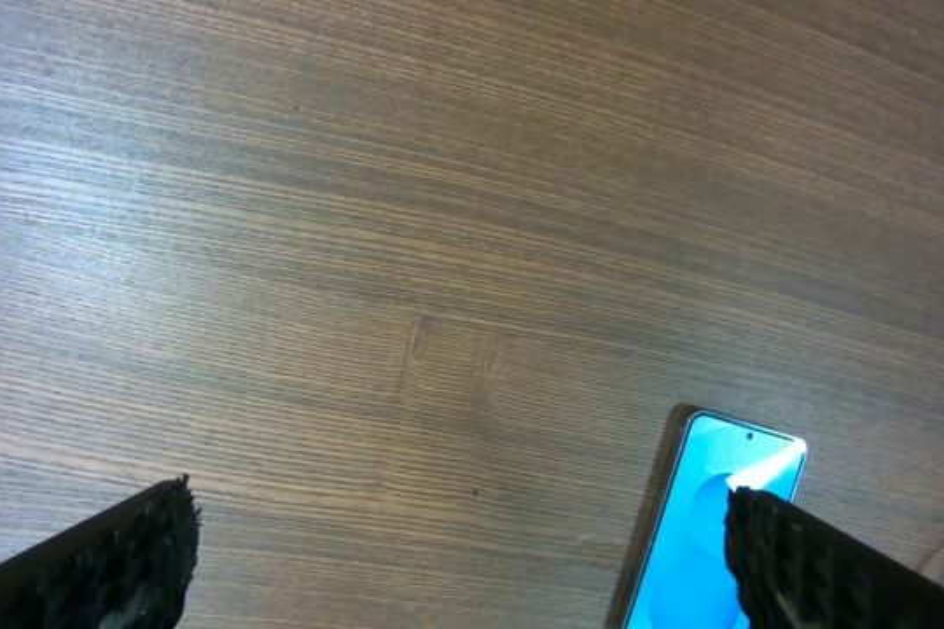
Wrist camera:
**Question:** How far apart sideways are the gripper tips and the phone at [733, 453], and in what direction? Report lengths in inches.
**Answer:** right: 5.3

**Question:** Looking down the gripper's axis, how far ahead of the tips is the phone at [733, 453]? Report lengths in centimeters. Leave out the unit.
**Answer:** 15.6

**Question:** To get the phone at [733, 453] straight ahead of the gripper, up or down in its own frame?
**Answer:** down

